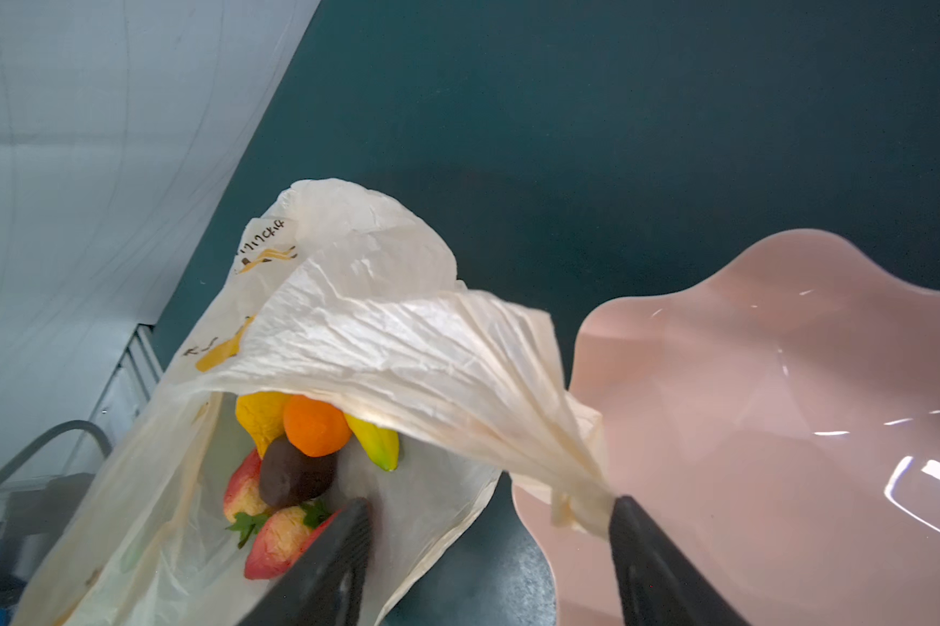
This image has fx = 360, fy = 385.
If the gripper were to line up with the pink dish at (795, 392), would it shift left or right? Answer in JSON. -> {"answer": "right"}
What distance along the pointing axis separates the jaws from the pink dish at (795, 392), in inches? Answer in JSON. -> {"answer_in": 3.8}
